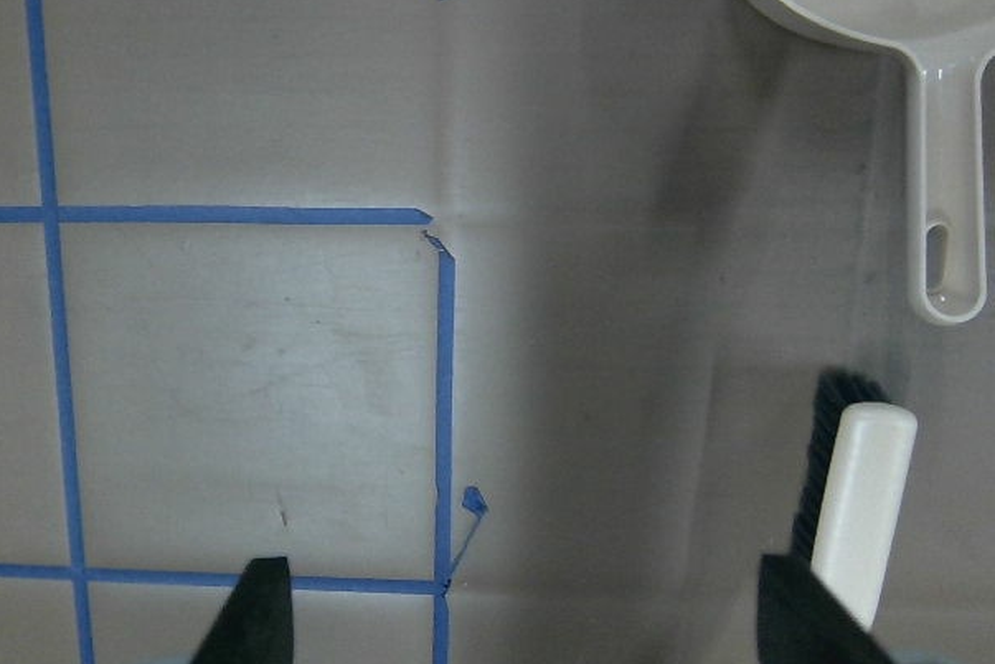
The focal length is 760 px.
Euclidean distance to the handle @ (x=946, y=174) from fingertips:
31cm
